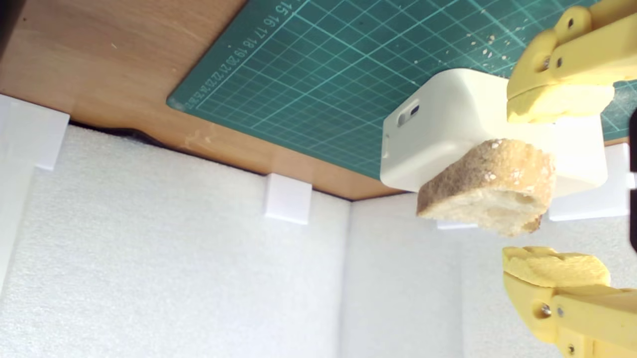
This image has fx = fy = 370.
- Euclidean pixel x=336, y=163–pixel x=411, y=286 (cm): 19.5
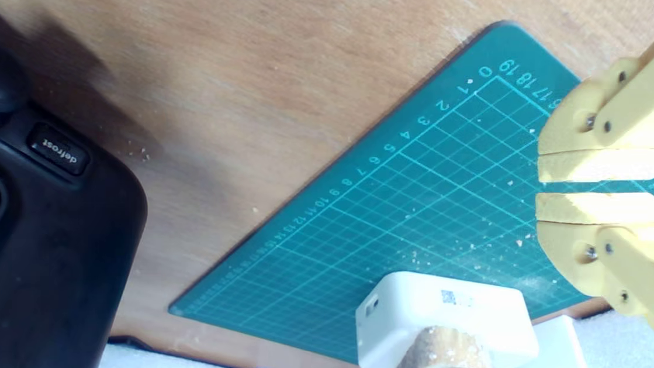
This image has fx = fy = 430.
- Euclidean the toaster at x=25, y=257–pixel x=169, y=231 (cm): 17.9
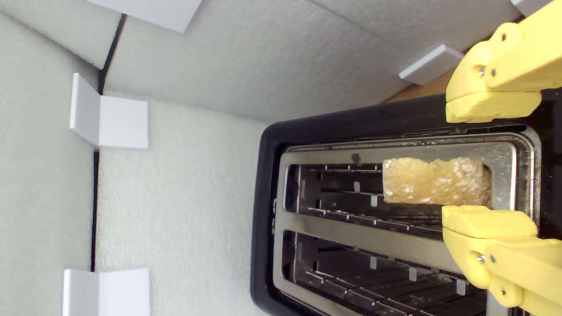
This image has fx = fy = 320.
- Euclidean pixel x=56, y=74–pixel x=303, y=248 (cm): 34.3
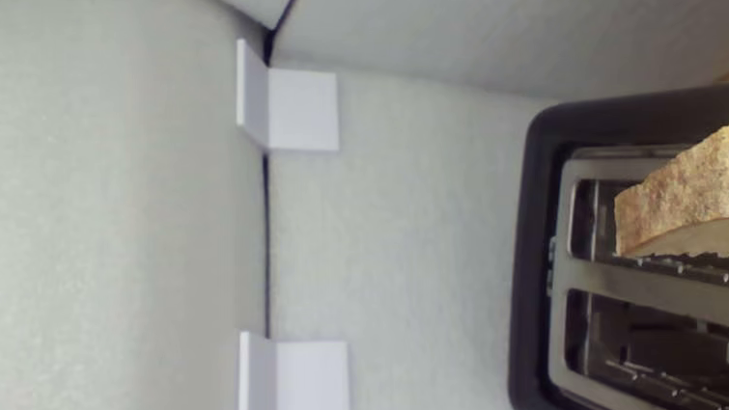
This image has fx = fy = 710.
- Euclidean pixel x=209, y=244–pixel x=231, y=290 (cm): 3.7
